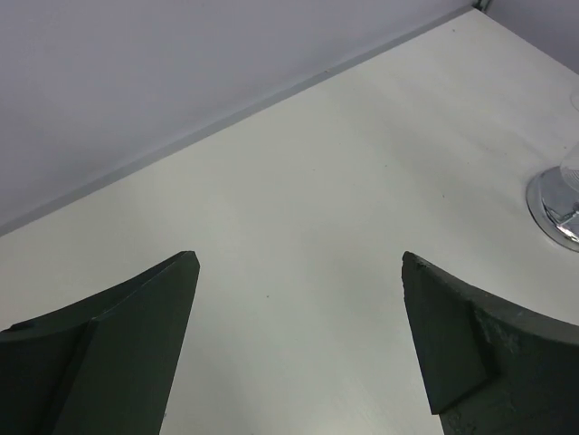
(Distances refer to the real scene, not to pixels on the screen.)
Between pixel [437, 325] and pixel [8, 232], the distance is 0.64 meters.
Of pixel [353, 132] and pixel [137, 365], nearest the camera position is pixel [137, 365].
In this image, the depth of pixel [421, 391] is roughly 0.42 meters.
